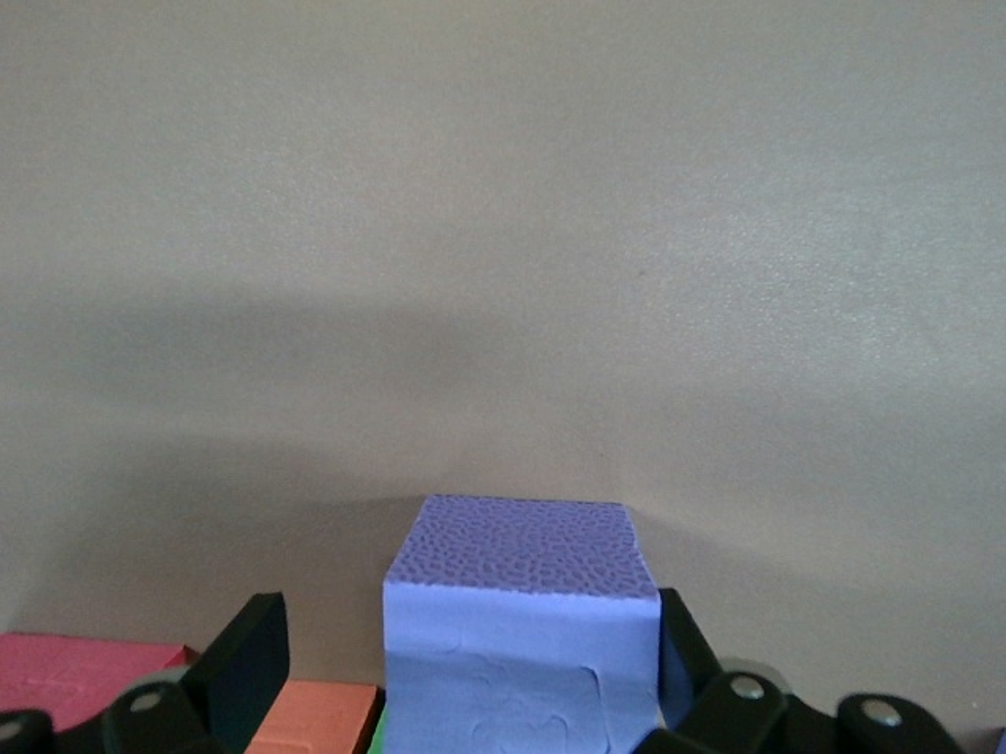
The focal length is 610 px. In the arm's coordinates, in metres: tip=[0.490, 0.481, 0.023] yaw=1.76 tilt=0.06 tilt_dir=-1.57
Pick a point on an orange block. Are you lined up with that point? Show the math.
Orange block: pixel (316, 718)
Going straight down, the gripper lands at: (466, 600)
Error right in the image ≈ -0.050 m
Error up in the image ≈ -0.047 m
Image right, in the arm's axes = (cos(yaw), sin(yaw)) = (cos(1.76), sin(1.76)) = (-0.188, 0.982)
Image up, in the arm's axes = (-sin(yaw), cos(yaw)) = (-0.982, -0.188)
Move = error right × image right + error up × image up = -0.050 × (-0.188, 0.982) + (-0.047) × (-0.982, -0.188) = (0.056, -0.040) m
New position = tip + move = (0.490, 0.481) + (0.056, -0.040) = (0.546, 0.441) m
Distance to move = √(0.056² + (-0.040)²) = 0.069 m
Lined up (within 0.02 m)? 0.069 ≥ 0.02, so no
